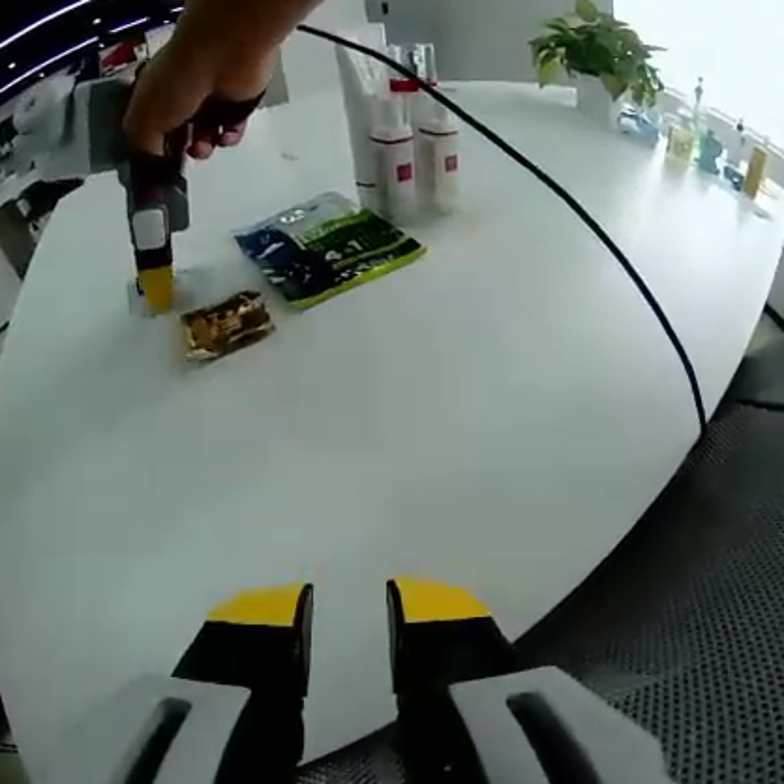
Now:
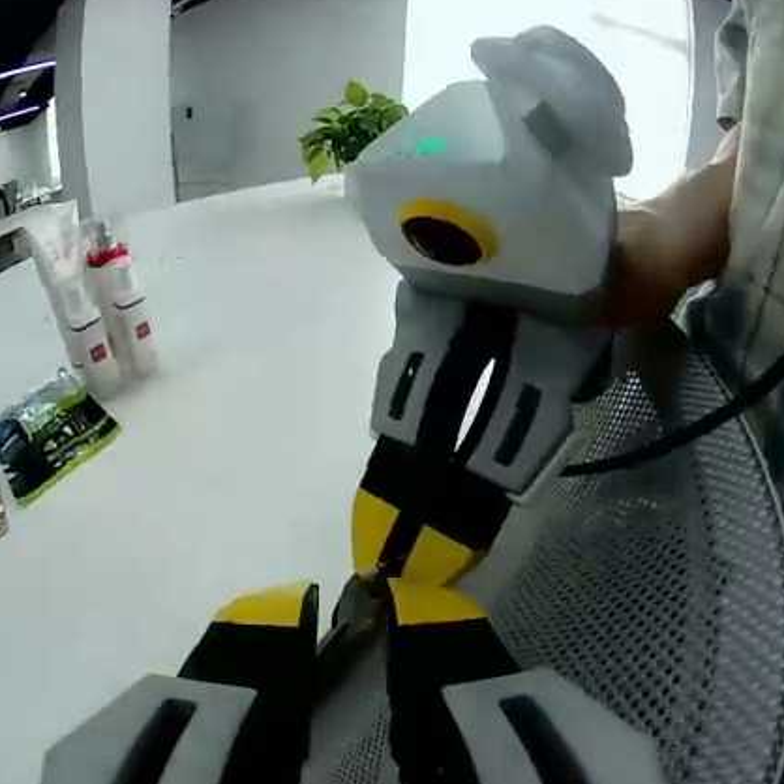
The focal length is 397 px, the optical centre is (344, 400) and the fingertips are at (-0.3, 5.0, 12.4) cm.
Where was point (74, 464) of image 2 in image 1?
[368, 276]
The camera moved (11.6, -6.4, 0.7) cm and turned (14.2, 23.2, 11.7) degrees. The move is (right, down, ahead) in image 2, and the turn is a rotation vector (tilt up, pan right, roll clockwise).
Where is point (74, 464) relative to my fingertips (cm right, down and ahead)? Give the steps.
Same point in image 1: (368, 276)
Lens distortion: too large to triangulate
Depth by eye ≈ 26.8 cm
Right of the camera ≈ -22.3 cm
Down from the camera ≈ 5.3 cm
From the fingertips = (right, down, depth) - fingertips = (-22.3, 5.3, 26.8) - (-0.3, 5.0, 12.4) = (-22.0, 0.3, 14.4) cm
Would closing now pinch that exact spot? no
